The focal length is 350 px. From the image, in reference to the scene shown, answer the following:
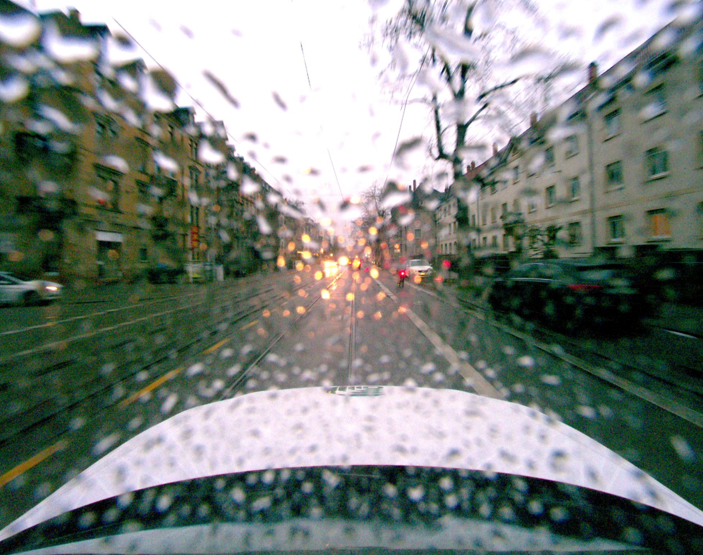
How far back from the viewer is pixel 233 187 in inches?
1780

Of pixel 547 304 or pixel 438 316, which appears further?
pixel 438 316

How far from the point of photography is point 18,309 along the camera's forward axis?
15.0 meters

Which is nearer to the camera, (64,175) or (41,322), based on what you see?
(41,322)

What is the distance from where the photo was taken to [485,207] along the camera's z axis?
127 feet

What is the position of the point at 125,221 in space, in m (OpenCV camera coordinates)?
(-16.77, -4.14, 25.41)

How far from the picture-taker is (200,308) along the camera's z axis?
40.5 ft

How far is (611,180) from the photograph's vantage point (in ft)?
65.3

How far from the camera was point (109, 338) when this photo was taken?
7.68 m

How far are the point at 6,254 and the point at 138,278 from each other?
9104 mm

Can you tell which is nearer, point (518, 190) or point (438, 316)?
point (438, 316)

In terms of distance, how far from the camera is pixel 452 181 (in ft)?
47.5

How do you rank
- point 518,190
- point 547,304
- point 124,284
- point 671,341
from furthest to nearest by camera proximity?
point 518,190 > point 124,284 > point 547,304 > point 671,341

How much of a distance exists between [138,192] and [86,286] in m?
9.27

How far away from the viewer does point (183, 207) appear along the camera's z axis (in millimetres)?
34161

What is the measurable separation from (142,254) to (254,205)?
32001 millimetres

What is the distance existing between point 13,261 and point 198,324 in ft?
62.1

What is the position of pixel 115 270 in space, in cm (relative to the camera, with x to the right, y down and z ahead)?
(-1719, -56, 2523)

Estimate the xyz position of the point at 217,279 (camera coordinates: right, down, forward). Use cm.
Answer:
(-1075, 10, 2772)

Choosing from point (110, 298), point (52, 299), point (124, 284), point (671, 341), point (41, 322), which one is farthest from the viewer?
point (124, 284)

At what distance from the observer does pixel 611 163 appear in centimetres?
1957

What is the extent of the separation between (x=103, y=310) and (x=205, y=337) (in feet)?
27.0

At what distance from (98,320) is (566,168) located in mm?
27591
